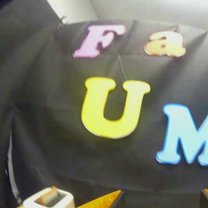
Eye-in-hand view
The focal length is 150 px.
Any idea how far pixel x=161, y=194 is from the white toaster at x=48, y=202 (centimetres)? 48.7 cm
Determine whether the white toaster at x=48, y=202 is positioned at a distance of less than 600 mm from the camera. yes
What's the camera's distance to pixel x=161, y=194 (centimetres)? 52.5 cm
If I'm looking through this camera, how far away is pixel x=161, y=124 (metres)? 0.629 m
